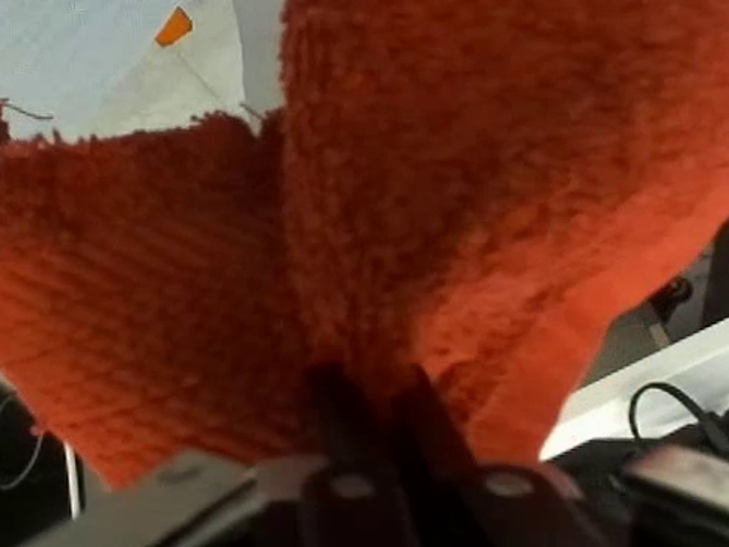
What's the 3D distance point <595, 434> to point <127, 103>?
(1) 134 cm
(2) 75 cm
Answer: (2) 75 cm
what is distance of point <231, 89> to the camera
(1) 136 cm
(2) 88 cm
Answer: (1) 136 cm
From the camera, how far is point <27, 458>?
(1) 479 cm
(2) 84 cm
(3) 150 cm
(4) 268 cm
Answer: (3) 150 cm
